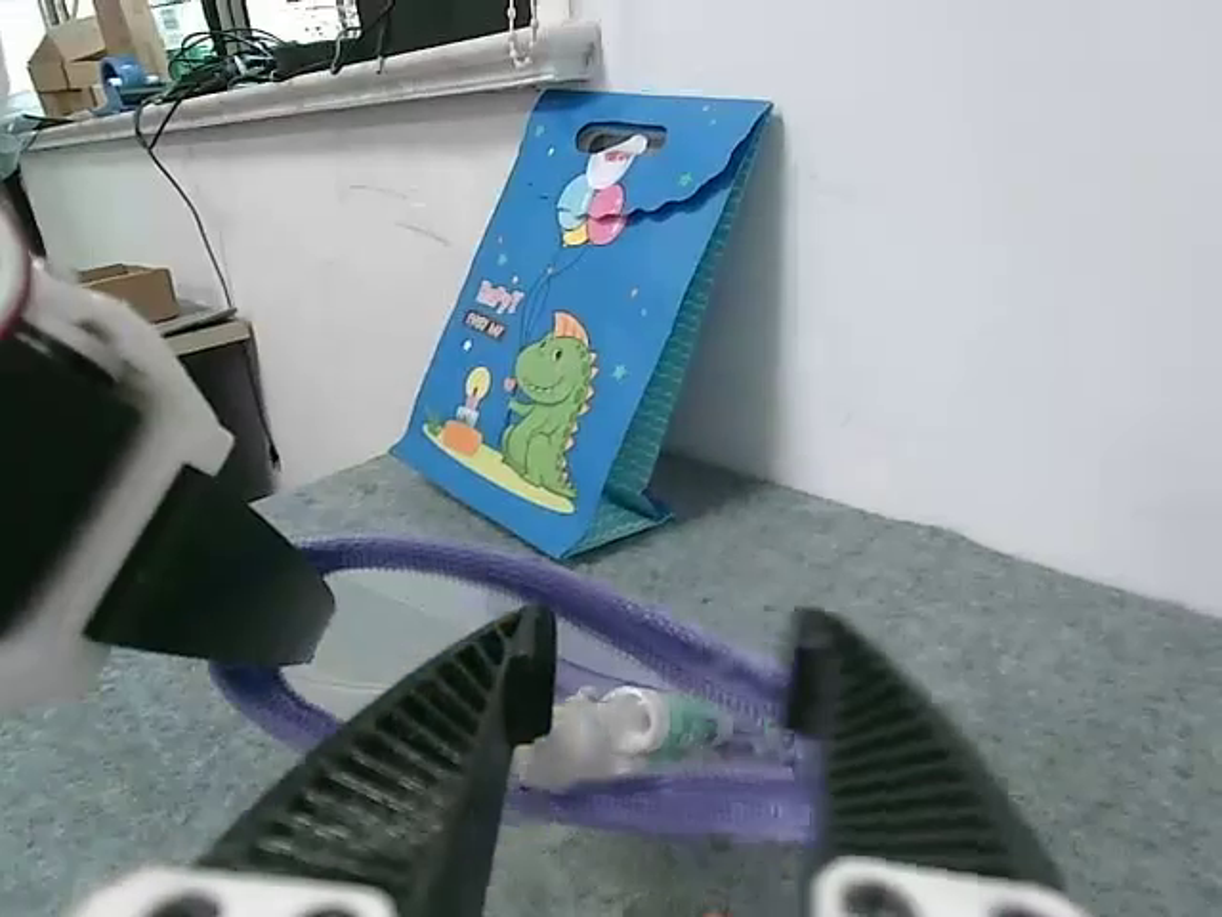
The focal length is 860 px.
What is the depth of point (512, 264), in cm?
54.9
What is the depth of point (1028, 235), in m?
0.382
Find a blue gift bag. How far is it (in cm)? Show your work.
Location: (571, 304)
Endpoints: (515, 534), (631, 95)
Span in the image = sqrt((631 - 515)**2 + (534 - 95)**2) = 454 px
Actual span ~ 26.9 cm
Distance from the camera = focal length * actual span / span in the image = 860 * 26.9 / 454 = 51.0 cm
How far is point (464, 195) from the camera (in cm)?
69.0
